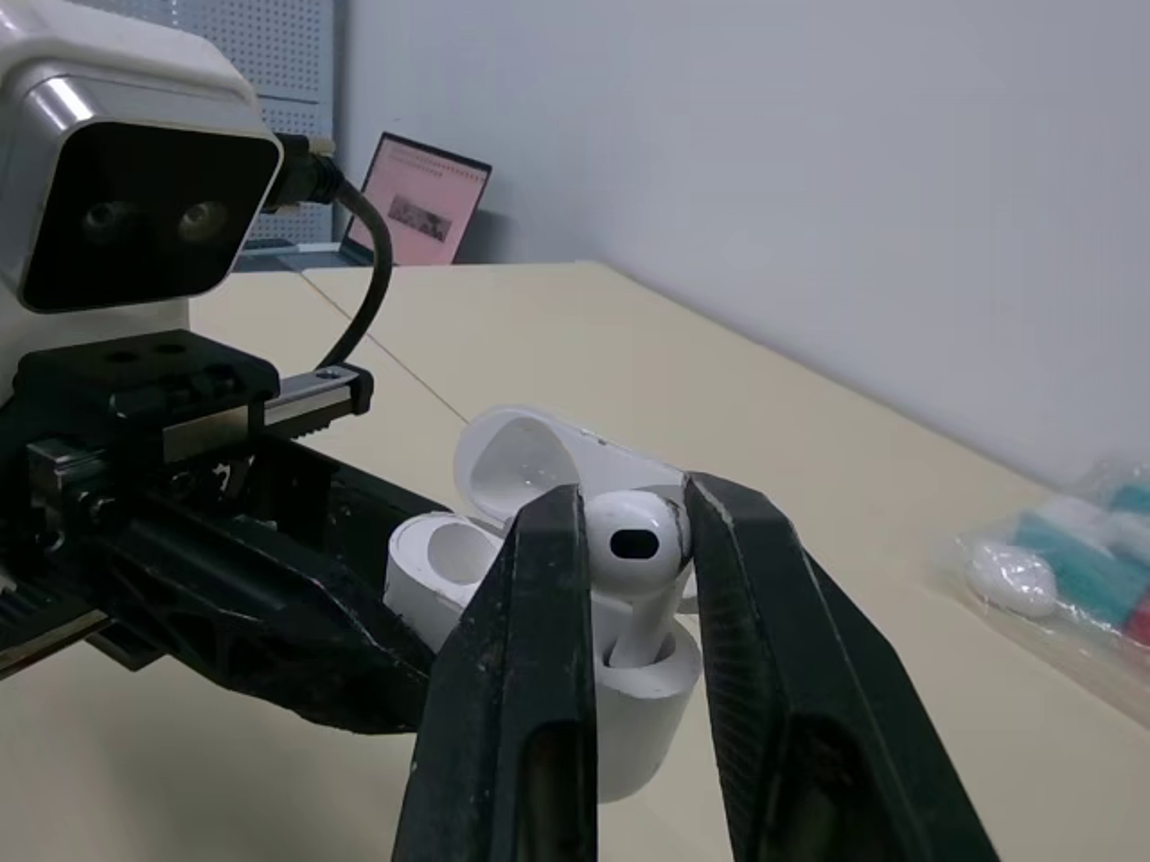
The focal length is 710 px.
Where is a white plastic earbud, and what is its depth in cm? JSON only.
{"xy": [631, 539], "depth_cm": 9.3}
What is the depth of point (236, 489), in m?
0.145
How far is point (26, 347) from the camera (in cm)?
12.1
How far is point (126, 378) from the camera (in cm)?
12.0
